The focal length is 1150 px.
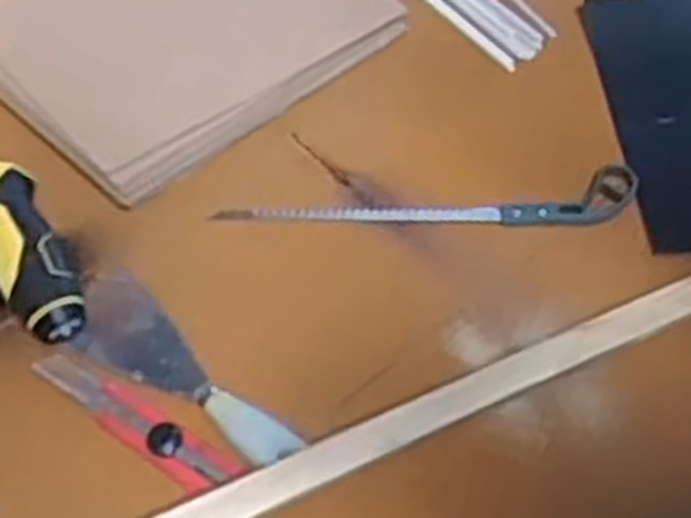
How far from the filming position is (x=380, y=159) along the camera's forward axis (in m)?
1.046

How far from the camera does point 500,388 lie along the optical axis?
752 mm

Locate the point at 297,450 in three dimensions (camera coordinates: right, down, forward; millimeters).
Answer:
(-30, 122, 742)

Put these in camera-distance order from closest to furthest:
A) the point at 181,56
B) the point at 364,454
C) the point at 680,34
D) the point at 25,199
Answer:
the point at 364,454
the point at 25,199
the point at 181,56
the point at 680,34

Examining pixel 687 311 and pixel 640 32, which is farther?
pixel 640 32

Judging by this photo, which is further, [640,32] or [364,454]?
[640,32]

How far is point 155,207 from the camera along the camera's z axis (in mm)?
871

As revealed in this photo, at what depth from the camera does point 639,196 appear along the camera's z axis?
88.8cm

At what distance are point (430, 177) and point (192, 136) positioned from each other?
0.253 m

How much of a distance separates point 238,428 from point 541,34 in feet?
1.488

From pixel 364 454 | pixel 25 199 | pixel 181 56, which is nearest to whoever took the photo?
pixel 364 454

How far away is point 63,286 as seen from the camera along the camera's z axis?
30.96 inches

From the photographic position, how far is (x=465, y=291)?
826mm

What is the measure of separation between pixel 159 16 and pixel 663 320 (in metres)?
0.450

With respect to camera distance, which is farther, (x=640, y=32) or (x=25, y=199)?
(x=640, y=32)

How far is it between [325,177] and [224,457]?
243 millimetres

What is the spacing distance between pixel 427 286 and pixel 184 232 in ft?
0.619

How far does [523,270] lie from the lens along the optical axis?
33.14 inches

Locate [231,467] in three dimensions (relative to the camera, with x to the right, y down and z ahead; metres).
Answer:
(-0.072, 0.133, 0.745)

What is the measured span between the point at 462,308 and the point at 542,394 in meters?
0.095

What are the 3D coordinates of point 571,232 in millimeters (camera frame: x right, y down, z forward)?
(173, -20, 865)

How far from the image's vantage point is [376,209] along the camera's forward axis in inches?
34.39

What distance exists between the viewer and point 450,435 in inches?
29.18
